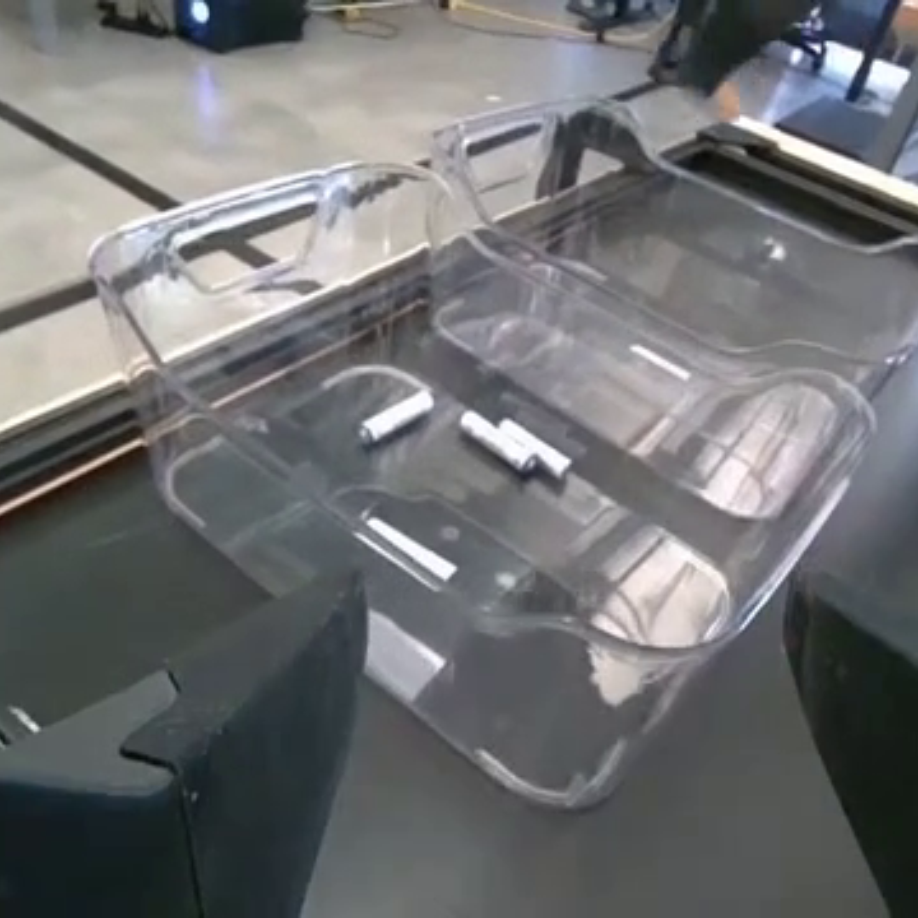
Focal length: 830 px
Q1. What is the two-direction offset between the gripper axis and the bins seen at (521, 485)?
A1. left by 0.2 centimeters; down by 8.4 centimeters

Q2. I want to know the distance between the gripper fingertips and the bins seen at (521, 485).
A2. 27.8 centimeters

